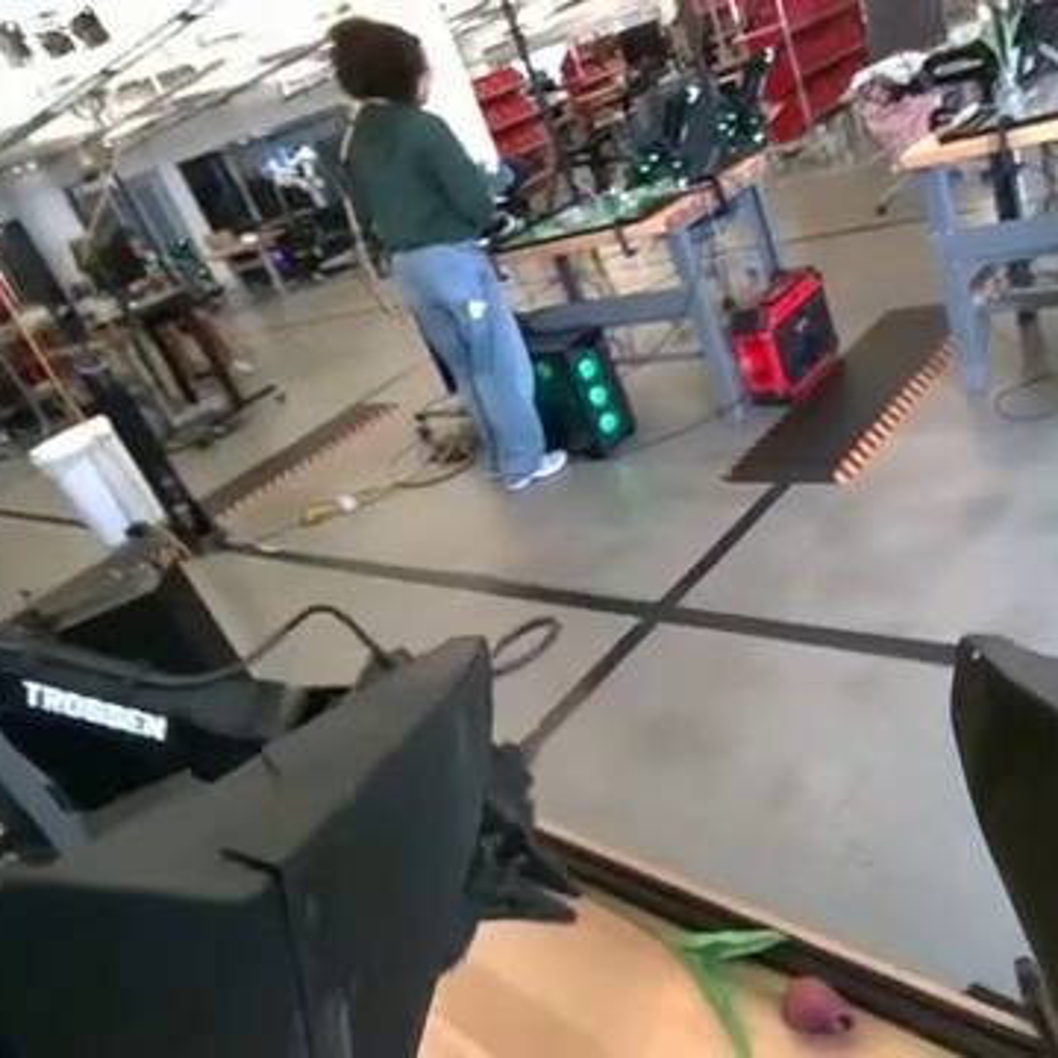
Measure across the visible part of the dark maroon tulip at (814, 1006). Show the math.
True size ≈ 4.8 cm
Edge pixels: (779, 1003), (853, 1011)
Size in pixels = √((853 − 779)² + (1011 − 1003)²) = 74 px
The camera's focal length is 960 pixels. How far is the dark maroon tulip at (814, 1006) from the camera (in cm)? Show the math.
Distance = focal length × true size ÷ size in pixels = 960 × 4.8 ÷ 74 = 62.3 cm
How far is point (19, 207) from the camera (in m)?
4.944
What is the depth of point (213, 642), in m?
2.854
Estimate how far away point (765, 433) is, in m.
3.541
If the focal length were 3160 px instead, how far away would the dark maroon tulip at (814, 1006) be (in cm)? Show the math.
Distance = focal length × true size ÷ size in pixels = 3160 × 4.8 ÷ 74 = 205.0 cm
